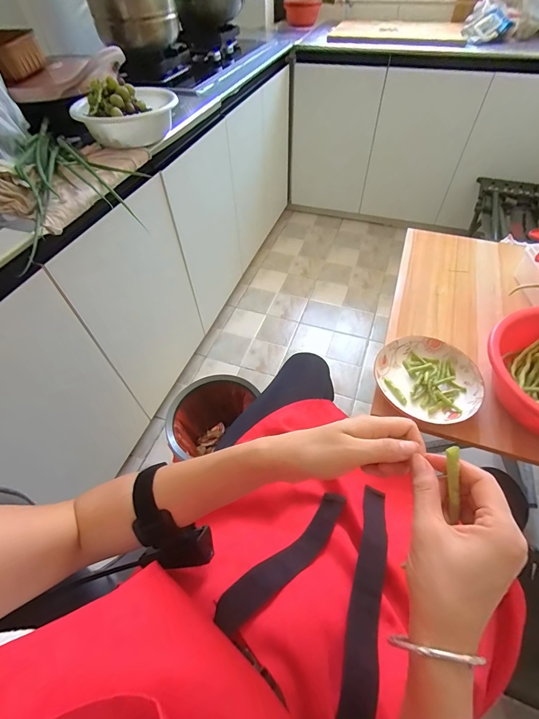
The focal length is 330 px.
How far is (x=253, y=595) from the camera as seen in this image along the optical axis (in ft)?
1.014

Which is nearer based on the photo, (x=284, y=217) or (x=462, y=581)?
(x=462, y=581)

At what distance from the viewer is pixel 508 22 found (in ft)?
4.531

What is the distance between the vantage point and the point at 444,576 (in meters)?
0.197

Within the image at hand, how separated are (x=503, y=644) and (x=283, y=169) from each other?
195.2 centimetres

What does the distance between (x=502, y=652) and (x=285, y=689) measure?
1.032 feet

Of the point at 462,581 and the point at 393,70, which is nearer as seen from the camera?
the point at 462,581

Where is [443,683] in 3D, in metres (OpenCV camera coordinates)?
(0.097, 0.180, 0.183)

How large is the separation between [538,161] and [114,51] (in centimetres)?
173.2

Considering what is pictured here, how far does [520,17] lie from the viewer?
1390mm

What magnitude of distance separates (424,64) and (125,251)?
164.4 cm

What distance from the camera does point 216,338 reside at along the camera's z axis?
1.402 meters

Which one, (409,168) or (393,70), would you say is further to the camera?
(409,168)

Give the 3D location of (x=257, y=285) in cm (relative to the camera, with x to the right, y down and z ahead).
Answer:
(-5.7, -35.9, 161.1)

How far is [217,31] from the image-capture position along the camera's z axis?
1.623m

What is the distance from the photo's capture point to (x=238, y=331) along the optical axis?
1.438 m

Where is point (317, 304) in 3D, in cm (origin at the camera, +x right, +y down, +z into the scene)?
(21.6, -24.7, 149.1)

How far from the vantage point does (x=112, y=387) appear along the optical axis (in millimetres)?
948

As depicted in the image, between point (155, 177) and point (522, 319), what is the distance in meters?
0.870

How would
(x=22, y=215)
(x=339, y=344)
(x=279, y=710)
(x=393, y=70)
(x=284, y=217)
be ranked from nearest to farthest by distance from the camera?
(x=279, y=710) → (x=22, y=215) → (x=339, y=344) → (x=393, y=70) → (x=284, y=217)

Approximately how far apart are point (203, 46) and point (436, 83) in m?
1.130

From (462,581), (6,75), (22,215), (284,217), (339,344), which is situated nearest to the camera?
(462,581)

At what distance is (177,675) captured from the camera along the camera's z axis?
8.62 inches
